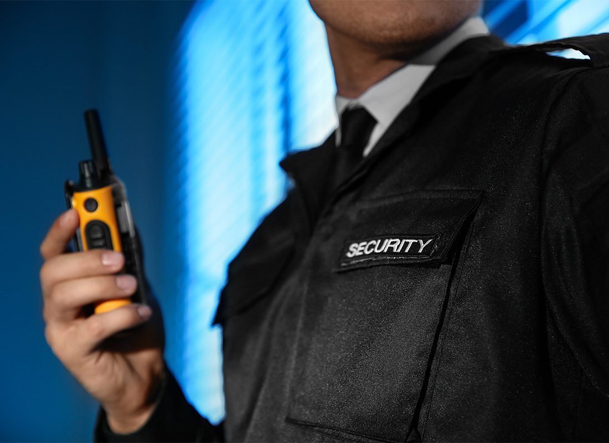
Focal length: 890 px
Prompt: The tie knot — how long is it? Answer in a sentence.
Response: I'd say 43 millimeters.

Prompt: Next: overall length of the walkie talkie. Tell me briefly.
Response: around 180 millimeters

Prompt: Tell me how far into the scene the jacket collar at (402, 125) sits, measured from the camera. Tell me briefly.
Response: 748 millimeters, roughly.

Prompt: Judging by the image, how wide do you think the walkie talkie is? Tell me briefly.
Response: Somewhere near 46 millimeters.

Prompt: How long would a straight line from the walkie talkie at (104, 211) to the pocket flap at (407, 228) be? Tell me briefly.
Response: Around 291 millimeters, point to point.

